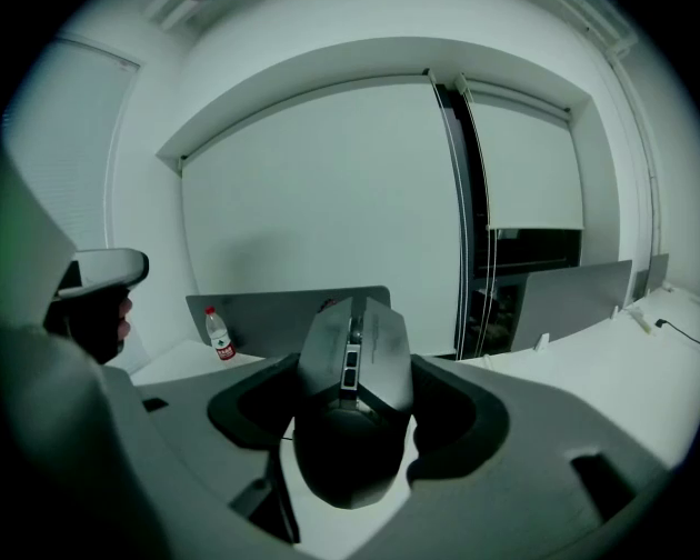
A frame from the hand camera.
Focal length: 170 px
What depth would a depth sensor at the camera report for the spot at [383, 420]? roughly 7.4 cm
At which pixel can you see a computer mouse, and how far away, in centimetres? [353, 356], 10.1 cm
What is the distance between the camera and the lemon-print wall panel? I can't find the lemon-print wall panel in this picture.
